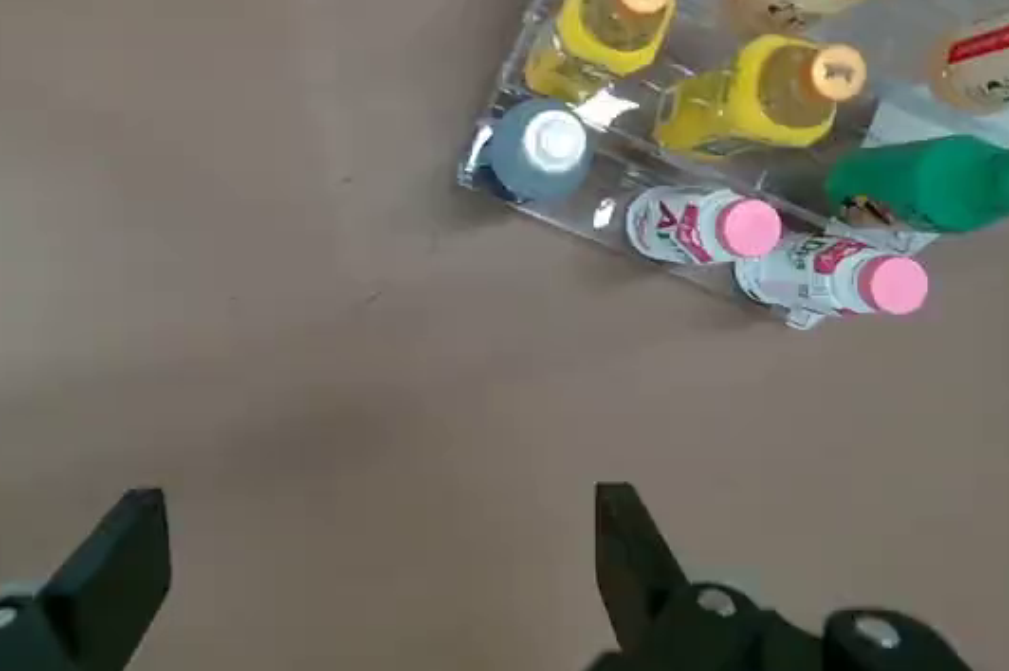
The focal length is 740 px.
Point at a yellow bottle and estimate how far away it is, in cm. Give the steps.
Pixel: (774, 97)
Endpoints: (752, 42), (765, 142)
Size in pixels = √((765 - 752)² + (142 - 42)²) = 101 px
True size ≈ 5.8 cm
Distance from the camera = focal length · true size / size in pixels = 740 · 5.8 / 101 = 42.5 cm
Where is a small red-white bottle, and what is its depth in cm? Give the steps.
Pixel: (695, 226)
Endpoints: (703, 188), (703, 264)
Size in pixels = 264 - 188 = 76 px
True size ≈ 5.6 cm
Distance from the camera = focal length · true size / size in pixels = 740 · 5.6 / 76 = 54.5 cm
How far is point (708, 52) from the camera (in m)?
0.62
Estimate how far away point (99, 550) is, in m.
0.12
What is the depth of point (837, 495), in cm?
69.6
